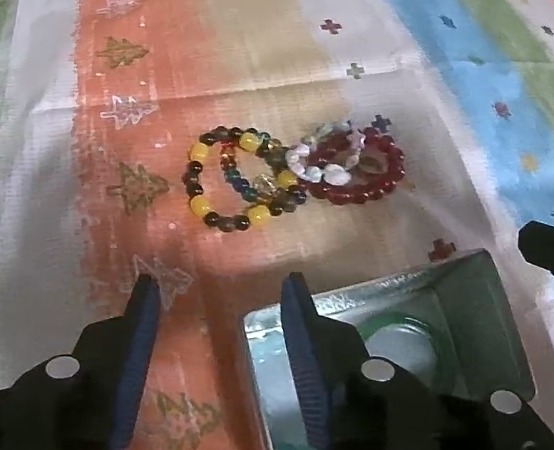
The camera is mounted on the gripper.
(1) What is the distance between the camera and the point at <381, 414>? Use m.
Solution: 0.071 m.
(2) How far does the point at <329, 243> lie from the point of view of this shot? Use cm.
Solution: 28.7 cm.
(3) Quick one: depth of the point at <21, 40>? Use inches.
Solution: 12.6 in.
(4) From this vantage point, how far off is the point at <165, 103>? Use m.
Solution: 0.315 m.
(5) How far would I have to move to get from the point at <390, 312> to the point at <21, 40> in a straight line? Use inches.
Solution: 14.7 in.
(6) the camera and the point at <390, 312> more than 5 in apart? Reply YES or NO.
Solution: YES.
